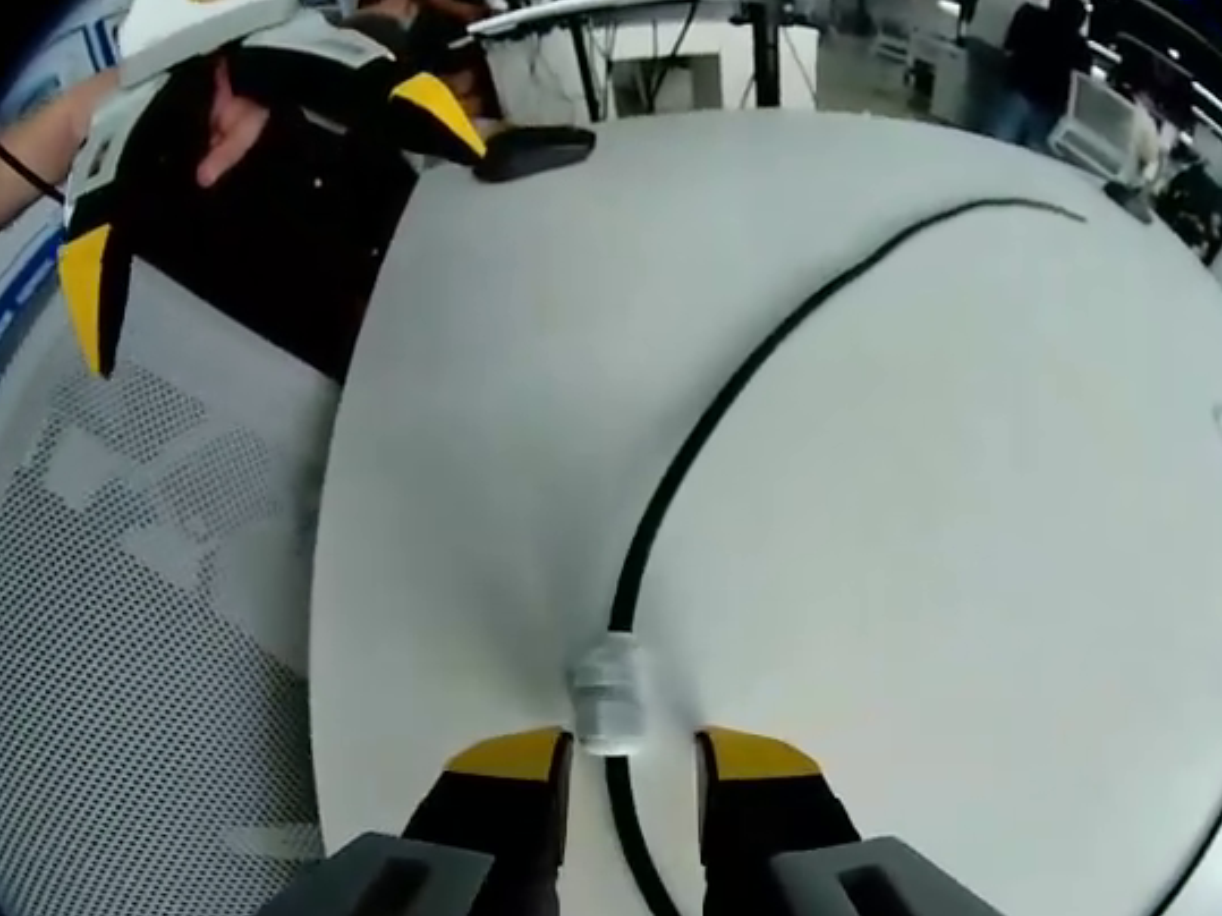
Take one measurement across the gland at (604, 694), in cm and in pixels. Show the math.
True span ≈ 1.8 cm
Endpoints: (570, 697), (643, 691)
Span in pixels = √((643 - 570)² + (697 - 691)²) = 73 px
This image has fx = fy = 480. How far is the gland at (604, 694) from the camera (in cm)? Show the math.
Depth = focal length × true span / span in pixels = 480 × 1.8 / 73 = 11.8 cm
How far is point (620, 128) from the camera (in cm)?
34.3
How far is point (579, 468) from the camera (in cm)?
16.8
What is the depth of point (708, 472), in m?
0.160
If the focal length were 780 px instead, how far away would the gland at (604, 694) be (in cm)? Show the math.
Depth = focal length × true span / span in pixels = 780 × 1.8 / 73 = 19.2 cm
